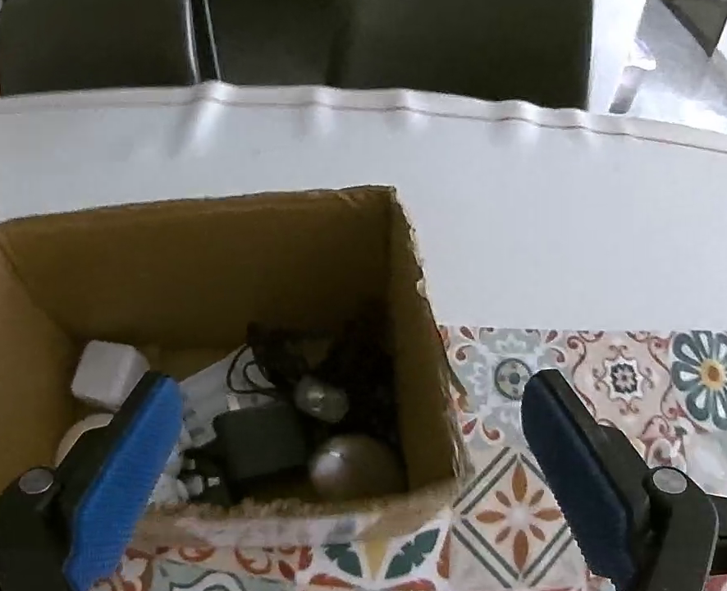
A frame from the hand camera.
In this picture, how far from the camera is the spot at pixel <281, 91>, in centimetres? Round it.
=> 54
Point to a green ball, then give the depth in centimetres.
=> Not in this picture.
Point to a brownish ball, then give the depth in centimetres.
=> <354, 465>, 27 cm
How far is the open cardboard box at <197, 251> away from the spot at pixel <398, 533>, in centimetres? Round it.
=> 20
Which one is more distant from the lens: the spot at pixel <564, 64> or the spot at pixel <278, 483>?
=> spot at pixel <564, 64>
